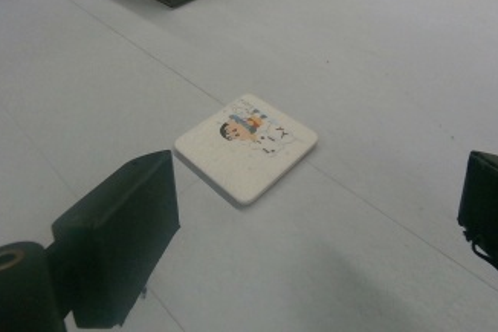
### What gripper opening do I need for the tile? Use a full sentence.
Side to side, the width of the tile is about 5.7 centimetres.

